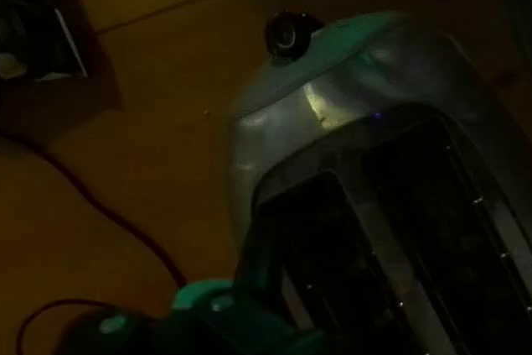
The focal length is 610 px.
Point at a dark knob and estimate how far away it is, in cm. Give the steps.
Position in the image: (290, 26)
Opposite edges: (273, 55), (303, 12)
Apparent size = √((303 - 273)² + (55 - 12)²) = 52 px
Actual size ≈ 2.5 cm
Distance from the camera = focal length × actual size / apparent size = 610 × 2.5 / 52 = 29.3 cm
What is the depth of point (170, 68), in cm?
44.0
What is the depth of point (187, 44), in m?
0.437
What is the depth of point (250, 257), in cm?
13.5
